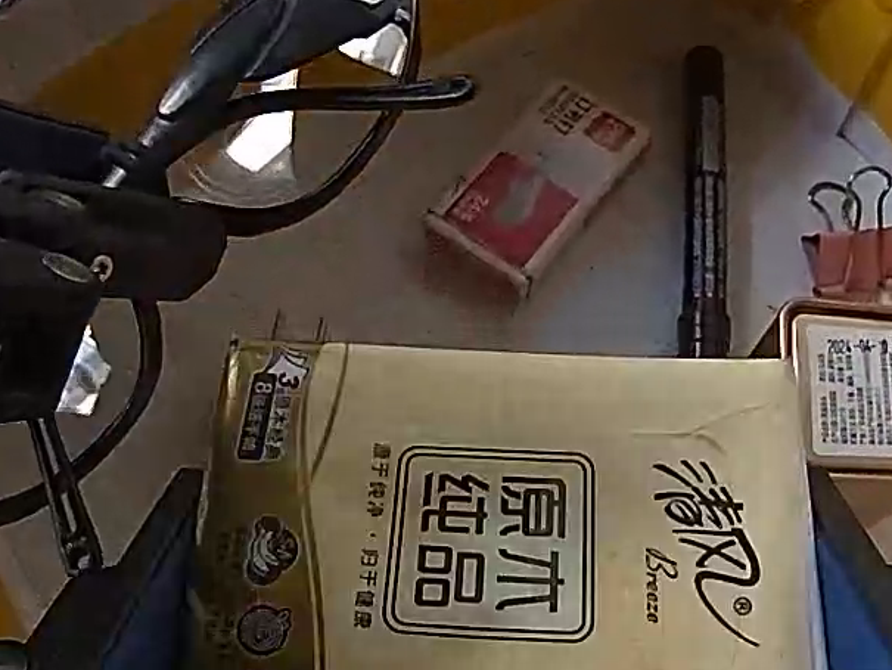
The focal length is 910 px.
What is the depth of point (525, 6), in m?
0.274
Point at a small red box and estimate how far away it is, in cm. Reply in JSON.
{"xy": [540, 189], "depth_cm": 25.6}
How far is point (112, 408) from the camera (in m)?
0.222
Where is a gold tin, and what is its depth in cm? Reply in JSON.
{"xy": [872, 396], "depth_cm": 20.0}
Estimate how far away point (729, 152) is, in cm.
27.7
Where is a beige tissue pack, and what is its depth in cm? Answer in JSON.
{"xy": [518, 558], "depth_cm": 9.6}
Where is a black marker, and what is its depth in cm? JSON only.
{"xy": [702, 204], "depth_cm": 26.0}
